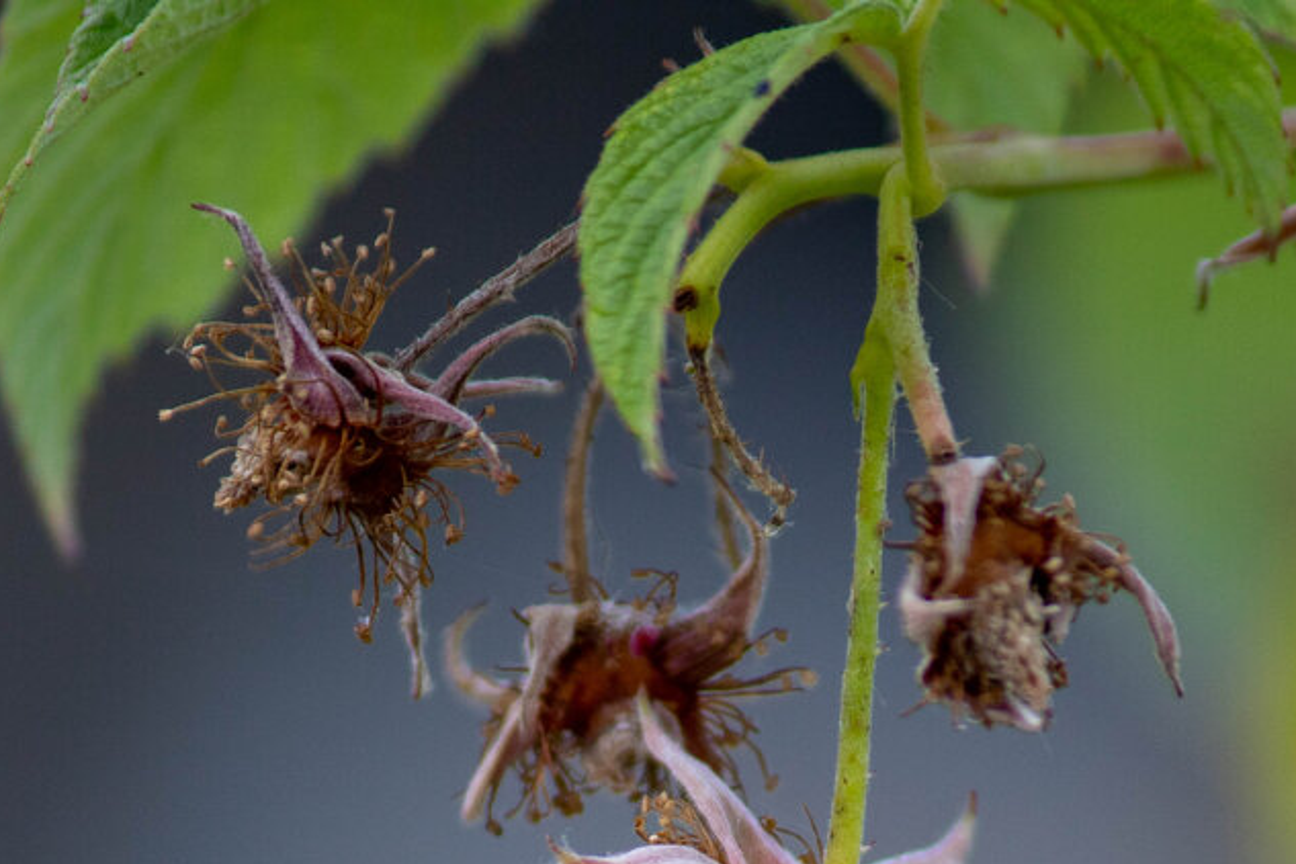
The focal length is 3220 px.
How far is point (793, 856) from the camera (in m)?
0.138
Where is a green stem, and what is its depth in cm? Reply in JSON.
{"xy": [867, 559], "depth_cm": 12.3}
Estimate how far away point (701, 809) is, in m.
0.132
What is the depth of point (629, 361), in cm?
11.1
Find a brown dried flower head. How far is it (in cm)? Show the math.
Location: (349, 420)
Edge pixels: (207, 205), (422, 686)
Size in the image = sqrt((422 - 207)^2 + (686 - 205)^2) = 527 px
Real size ≈ 2.1 cm
Depth = focal length * real size / size in the image = 3220 * 2.1 / 527 = 12.8 cm
